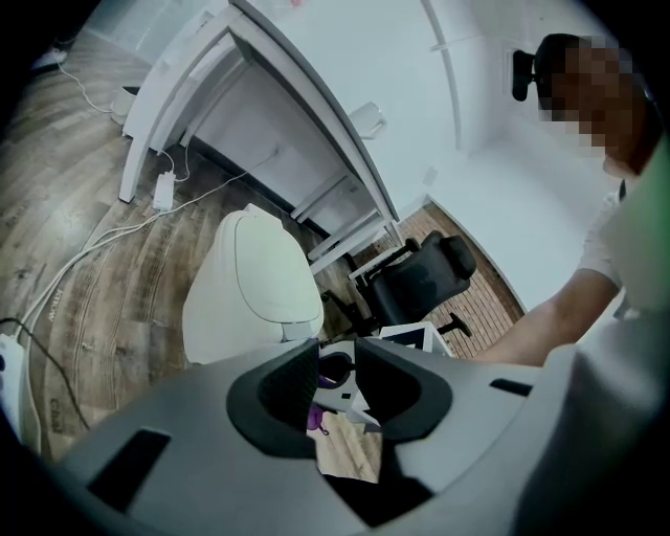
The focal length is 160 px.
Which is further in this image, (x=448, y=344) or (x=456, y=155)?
(x=456, y=155)

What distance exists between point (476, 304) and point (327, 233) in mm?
1879

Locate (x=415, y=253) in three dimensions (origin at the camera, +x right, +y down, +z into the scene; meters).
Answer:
(0.596, -0.072, 1.111)

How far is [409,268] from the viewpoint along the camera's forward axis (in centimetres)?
110.3

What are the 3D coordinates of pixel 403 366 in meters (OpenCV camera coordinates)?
(0.034, 0.051, 0.066)

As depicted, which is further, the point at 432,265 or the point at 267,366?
the point at 432,265

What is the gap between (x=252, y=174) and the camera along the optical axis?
1118mm

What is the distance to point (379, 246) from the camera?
2087mm

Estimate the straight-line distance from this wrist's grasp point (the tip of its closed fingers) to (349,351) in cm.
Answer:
11.4

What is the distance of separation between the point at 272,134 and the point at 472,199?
84.62 inches

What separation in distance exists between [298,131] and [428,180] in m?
1.688

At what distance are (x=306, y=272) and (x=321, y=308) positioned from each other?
0.089 meters

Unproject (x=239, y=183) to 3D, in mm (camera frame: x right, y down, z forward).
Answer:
(-768, -639, 1077)

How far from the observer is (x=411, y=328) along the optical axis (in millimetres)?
140

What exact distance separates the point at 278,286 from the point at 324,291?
39.14 inches

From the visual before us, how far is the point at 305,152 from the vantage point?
1129 mm

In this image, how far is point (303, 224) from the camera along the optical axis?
5.604 feet

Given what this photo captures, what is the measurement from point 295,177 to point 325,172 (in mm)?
272

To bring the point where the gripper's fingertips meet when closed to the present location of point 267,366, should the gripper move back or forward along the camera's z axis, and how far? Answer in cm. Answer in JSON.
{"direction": "back", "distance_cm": 4.5}

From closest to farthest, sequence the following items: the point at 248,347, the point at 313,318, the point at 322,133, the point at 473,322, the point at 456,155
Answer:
the point at 248,347 < the point at 313,318 < the point at 322,133 < the point at 473,322 < the point at 456,155

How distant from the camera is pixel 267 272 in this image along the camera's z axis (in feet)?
0.841

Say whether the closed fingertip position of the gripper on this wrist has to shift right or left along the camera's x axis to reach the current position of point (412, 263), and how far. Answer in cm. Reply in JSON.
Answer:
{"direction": "right", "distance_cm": 56.5}

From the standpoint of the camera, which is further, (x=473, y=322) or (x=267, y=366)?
(x=473, y=322)

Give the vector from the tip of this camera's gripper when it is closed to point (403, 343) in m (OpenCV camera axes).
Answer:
(0.055, 0.021, 0.020)

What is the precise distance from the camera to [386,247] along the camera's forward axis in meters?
2.027

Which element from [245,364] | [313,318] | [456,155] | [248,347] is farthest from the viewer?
[456,155]

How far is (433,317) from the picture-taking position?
1.503 meters
